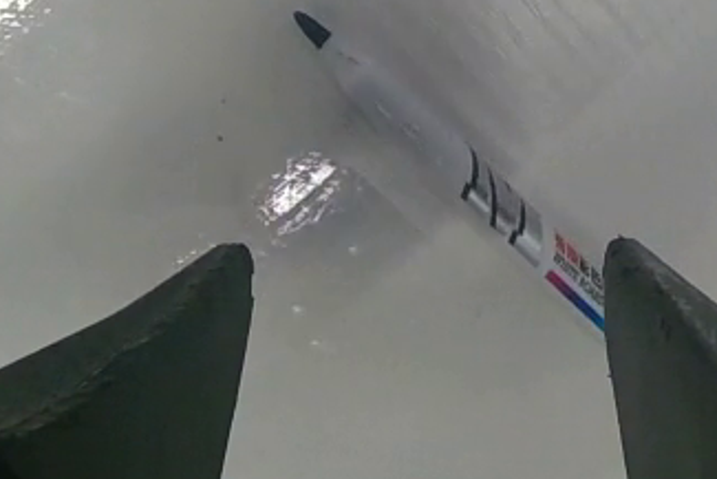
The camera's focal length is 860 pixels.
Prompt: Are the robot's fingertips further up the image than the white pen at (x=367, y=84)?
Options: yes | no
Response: no

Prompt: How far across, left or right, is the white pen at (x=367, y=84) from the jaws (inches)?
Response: Left by 0.4 in.

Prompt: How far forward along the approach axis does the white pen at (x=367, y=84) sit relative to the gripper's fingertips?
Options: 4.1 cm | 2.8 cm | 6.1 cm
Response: 2.8 cm

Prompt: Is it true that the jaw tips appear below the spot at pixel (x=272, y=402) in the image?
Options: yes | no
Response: no

